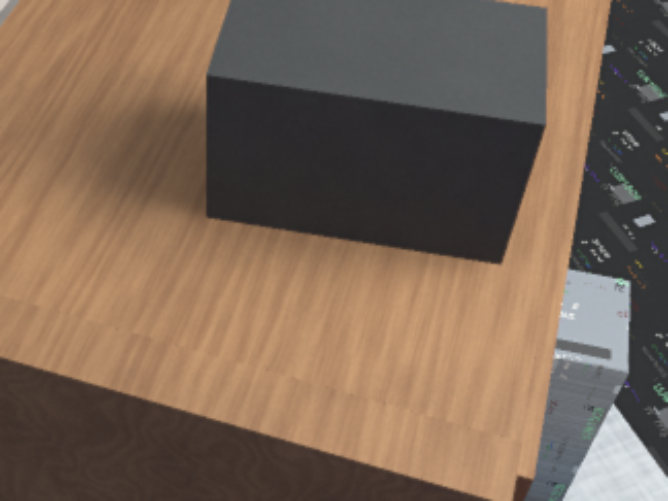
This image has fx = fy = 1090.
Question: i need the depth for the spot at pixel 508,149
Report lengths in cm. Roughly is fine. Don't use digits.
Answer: twenty-three centimetres

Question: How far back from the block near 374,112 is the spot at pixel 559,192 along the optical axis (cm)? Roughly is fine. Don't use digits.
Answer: five centimetres

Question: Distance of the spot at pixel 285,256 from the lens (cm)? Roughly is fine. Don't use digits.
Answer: twenty-five centimetres

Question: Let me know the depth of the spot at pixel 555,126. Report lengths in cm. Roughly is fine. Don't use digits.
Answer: twenty-nine centimetres

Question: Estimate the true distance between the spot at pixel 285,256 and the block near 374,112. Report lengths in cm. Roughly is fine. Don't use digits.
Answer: four centimetres

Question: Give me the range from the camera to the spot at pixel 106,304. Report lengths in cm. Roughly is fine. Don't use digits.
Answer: twenty-four centimetres

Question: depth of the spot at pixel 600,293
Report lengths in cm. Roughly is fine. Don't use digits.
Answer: sixty-six centimetres

